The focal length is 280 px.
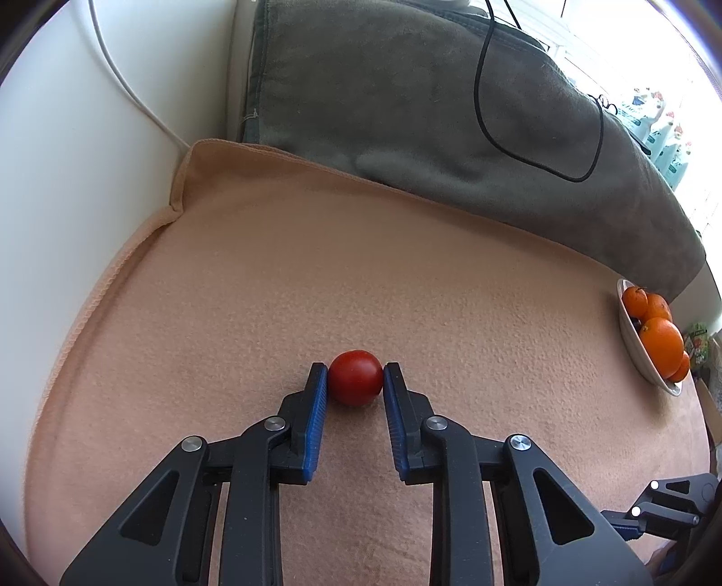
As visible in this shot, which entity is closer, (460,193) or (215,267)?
(215,267)

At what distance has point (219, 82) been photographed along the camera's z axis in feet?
0.550

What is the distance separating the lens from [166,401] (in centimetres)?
10.0

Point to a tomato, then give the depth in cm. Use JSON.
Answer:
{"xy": [355, 377], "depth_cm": 11.4}

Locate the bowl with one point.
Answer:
[632, 336]

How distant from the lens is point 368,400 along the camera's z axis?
118 mm

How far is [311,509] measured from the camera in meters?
0.087

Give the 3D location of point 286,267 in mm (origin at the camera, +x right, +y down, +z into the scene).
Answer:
(-43, -20, 167)

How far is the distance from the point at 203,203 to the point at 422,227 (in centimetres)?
18.2

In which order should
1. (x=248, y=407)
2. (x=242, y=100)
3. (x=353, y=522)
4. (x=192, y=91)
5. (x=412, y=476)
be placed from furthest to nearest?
(x=242, y=100), (x=192, y=91), (x=248, y=407), (x=353, y=522), (x=412, y=476)

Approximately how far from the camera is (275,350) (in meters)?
0.132

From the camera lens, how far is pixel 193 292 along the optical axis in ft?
0.459

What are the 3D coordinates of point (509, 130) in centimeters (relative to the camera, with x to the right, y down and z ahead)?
(13.2, -14.6, 17.9)

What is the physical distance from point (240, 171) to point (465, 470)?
9.31 inches

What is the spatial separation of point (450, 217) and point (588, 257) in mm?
218

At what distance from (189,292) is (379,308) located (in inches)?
4.42

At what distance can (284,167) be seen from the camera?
0.208 m

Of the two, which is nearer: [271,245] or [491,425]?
[491,425]

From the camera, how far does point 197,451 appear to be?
6.2cm
